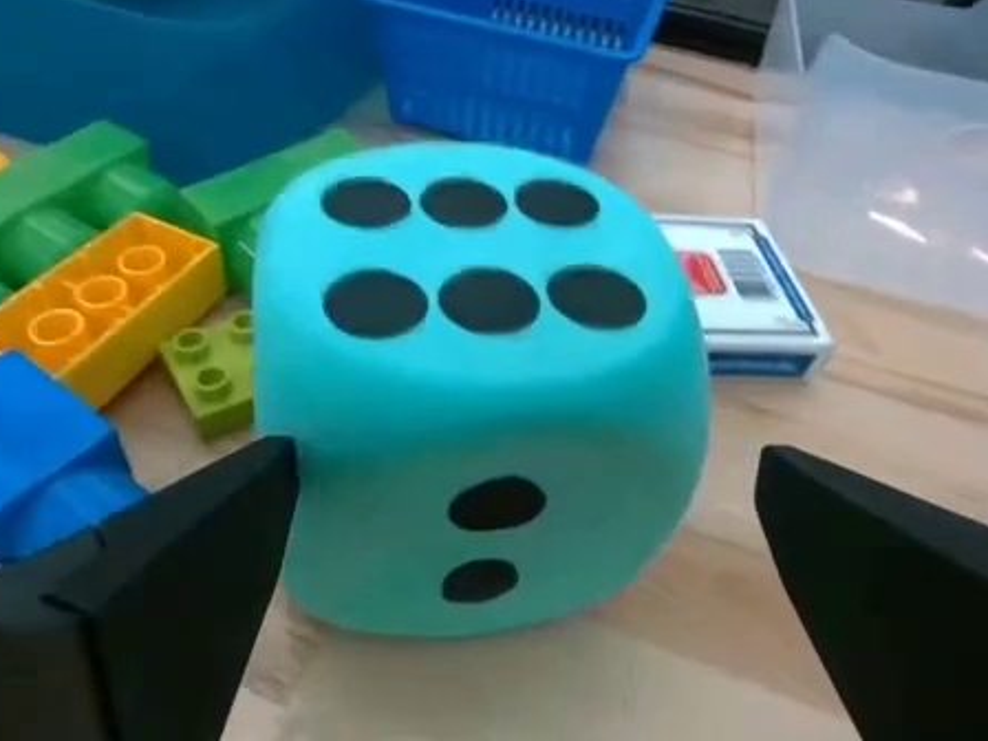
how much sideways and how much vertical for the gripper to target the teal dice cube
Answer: Needs 7 mm left and 13 mm up to point at the teal dice cube.
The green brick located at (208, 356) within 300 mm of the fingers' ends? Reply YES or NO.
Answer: YES
